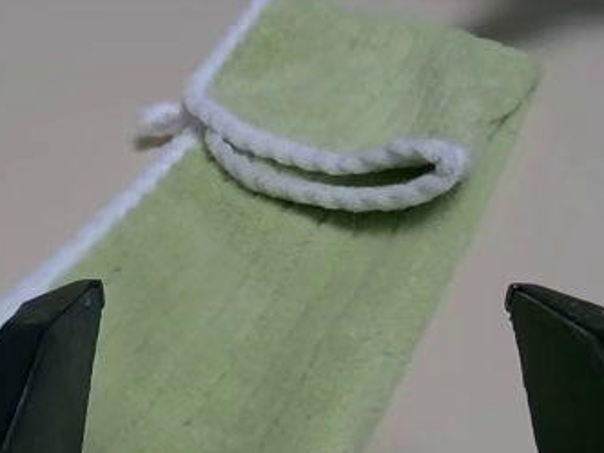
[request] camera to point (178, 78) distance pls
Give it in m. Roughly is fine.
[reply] 0.28 m.
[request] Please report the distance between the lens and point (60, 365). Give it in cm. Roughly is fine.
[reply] 9 cm.
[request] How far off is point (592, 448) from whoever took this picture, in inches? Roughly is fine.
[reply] 4 in.
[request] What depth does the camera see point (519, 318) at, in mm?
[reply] 122 mm.
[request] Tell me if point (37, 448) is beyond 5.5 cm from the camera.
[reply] Yes.
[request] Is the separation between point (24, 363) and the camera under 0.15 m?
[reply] Yes.
